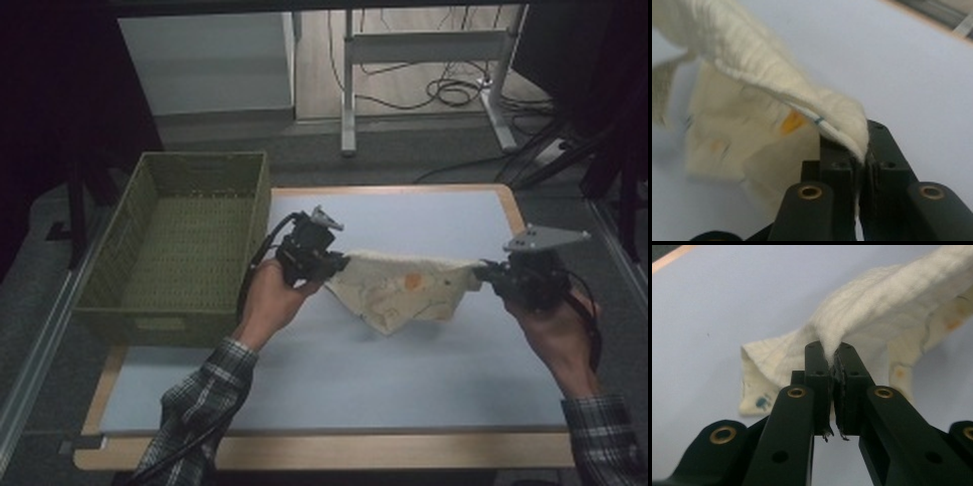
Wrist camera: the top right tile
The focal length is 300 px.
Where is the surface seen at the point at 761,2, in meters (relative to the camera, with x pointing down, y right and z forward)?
(-0.161, -0.068, 0.413)

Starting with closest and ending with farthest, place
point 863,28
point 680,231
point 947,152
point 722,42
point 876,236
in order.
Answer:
point 876,236 → point 722,42 → point 680,231 → point 947,152 → point 863,28

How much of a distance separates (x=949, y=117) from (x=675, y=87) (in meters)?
0.29

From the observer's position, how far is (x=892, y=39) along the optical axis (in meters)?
0.38

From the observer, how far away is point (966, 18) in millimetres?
1449

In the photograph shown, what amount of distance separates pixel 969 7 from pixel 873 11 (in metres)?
1.44

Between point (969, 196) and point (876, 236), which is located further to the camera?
point (969, 196)

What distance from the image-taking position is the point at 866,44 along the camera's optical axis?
1.225ft

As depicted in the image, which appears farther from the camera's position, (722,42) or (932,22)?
(932,22)

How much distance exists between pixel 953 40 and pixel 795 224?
0.40 metres

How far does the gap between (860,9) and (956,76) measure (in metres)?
0.16

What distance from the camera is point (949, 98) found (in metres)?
0.33

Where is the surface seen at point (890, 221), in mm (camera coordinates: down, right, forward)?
(26, 21, 77)

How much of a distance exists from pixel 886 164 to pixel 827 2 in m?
0.39

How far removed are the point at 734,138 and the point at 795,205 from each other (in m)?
0.20

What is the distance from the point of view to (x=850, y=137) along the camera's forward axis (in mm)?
97

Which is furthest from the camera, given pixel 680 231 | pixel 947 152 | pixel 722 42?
pixel 947 152

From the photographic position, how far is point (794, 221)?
6.2 cm

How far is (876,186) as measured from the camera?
78 millimetres

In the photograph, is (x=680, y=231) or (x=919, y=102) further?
(x=919, y=102)

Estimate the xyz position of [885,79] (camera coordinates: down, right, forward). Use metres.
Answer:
(-0.047, 0.084, 0.340)

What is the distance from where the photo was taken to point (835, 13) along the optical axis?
1.343 ft

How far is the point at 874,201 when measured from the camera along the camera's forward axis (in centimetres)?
7.7
